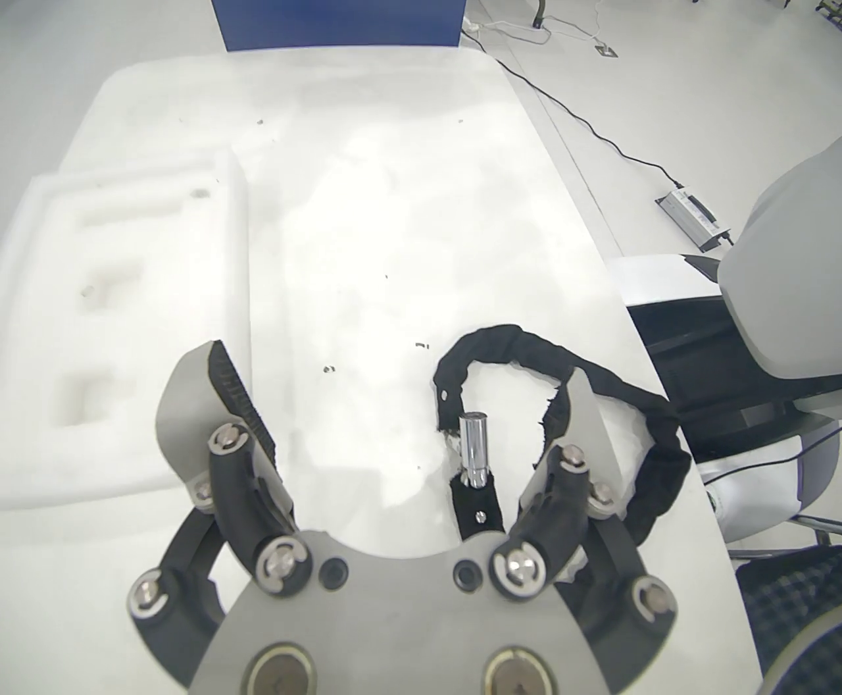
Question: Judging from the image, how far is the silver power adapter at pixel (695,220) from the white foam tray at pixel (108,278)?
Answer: 1709 mm

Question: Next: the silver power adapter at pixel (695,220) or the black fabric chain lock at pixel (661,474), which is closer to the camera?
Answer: the black fabric chain lock

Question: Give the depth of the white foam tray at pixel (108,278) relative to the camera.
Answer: 249 mm

